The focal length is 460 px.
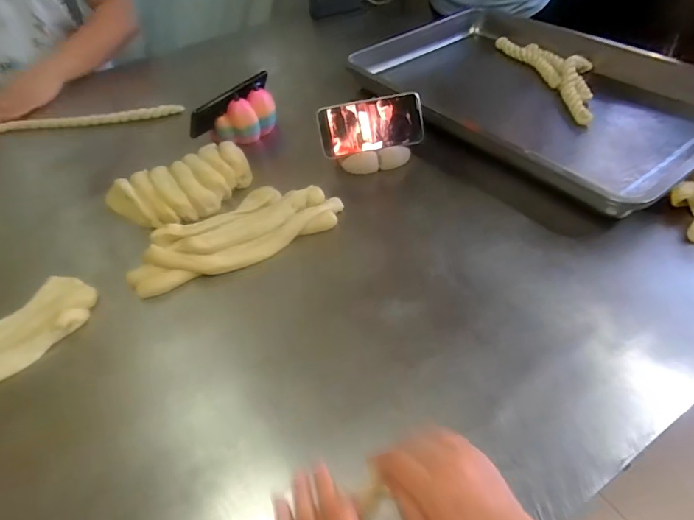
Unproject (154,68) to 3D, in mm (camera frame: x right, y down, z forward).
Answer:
(-462, -460, 1104)

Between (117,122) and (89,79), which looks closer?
(117,122)

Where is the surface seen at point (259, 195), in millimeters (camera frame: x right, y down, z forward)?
(-124, -92, 656)

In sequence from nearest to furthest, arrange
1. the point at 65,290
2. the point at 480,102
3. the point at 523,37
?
the point at 65,290, the point at 523,37, the point at 480,102

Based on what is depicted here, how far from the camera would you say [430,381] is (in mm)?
450

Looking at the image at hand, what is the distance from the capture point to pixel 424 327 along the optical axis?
1.607ft

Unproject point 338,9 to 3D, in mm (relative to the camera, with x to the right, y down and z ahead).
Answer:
(-21, -611, 1121)

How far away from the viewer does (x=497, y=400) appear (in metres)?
0.432

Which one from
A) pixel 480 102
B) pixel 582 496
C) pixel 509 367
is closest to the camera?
pixel 582 496

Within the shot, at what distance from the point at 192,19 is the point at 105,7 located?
0.527 metres

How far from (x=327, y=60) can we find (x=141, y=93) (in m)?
0.486

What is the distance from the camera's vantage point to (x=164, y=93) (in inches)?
44.36

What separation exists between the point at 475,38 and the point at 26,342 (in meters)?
1.019

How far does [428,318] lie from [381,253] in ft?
0.354

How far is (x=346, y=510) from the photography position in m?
0.335

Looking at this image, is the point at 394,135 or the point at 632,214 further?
the point at 394,135

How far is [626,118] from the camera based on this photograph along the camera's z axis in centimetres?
73.8

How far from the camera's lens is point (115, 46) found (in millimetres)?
1050

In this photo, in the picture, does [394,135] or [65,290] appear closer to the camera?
[65,290]

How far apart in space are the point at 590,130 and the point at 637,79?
0.203 m

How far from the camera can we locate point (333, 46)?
1.248m

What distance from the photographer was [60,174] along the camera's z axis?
766 millimetres

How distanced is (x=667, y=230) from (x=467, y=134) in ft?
0.963
